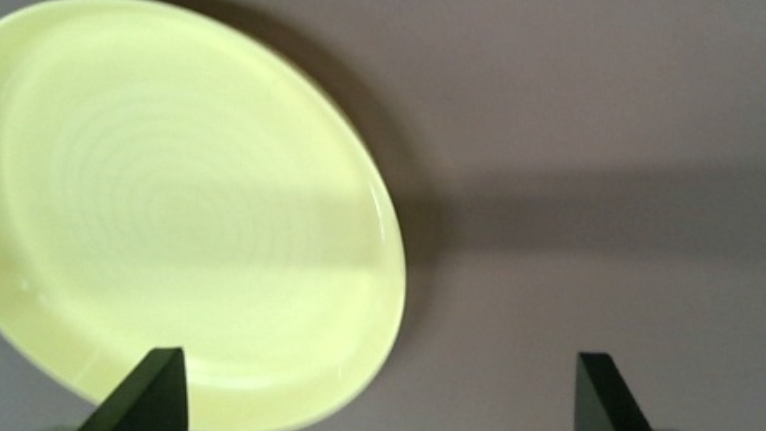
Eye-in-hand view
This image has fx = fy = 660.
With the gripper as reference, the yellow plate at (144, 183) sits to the left.
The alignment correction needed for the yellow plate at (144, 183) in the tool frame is 0.096 metres left and 0.029 metres up.
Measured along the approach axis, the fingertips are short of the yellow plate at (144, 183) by 0.088 metres.
